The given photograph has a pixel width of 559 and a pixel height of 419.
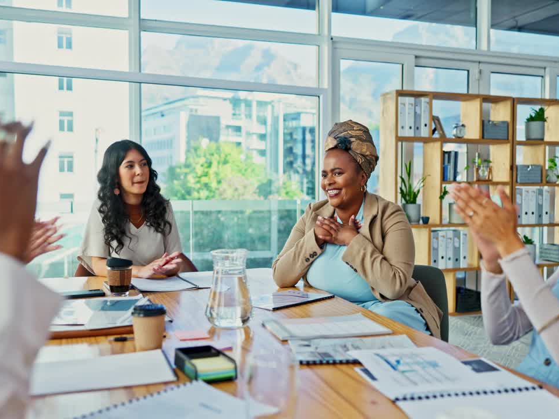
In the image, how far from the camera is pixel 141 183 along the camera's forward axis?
10.0ft

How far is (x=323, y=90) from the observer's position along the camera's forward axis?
4905 mm

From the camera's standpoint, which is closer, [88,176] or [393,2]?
[88,176]

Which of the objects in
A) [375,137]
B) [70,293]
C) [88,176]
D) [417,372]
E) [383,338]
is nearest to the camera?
[417,372]

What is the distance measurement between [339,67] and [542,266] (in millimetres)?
2788

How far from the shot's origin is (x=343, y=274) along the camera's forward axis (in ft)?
7.32

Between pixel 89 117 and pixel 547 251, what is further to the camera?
pixel 547 251

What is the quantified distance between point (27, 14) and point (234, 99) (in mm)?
1712

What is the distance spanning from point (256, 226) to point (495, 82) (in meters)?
2.93

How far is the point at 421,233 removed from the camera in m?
5.03

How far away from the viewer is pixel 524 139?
5.50m

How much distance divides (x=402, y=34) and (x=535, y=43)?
5.06ft

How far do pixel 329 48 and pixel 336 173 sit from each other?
2914mm

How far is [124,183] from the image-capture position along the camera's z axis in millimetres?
3082

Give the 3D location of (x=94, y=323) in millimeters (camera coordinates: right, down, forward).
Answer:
(-506, 313, 1545)

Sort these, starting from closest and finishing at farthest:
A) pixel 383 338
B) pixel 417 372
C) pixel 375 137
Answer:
pixel 417 372 → pixel 383 338 → pixel 375 137

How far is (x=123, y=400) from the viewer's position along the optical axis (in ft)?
3.31

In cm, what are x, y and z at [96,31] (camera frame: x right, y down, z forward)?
(-148, -144, 459)

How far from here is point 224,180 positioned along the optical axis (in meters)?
4.73

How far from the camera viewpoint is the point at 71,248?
14.2ft

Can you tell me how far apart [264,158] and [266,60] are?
0.90 meters

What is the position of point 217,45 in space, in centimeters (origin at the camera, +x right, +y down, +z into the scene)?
(-54, -142, 487)

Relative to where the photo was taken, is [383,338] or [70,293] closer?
[383,338]
